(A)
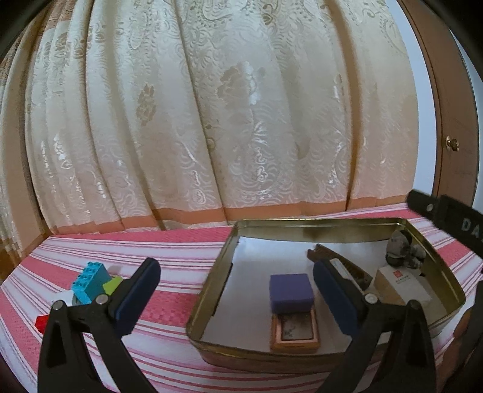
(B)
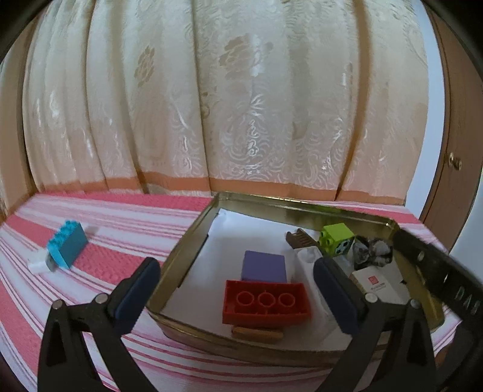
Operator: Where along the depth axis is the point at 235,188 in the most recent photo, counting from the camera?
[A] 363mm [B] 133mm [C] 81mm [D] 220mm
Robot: A
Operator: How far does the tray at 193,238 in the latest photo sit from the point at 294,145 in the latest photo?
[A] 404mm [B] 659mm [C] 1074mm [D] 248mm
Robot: D
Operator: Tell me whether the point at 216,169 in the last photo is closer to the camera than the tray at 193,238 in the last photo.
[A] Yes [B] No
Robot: B
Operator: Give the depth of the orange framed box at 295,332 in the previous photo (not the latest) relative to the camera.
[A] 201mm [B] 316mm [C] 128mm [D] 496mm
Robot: C
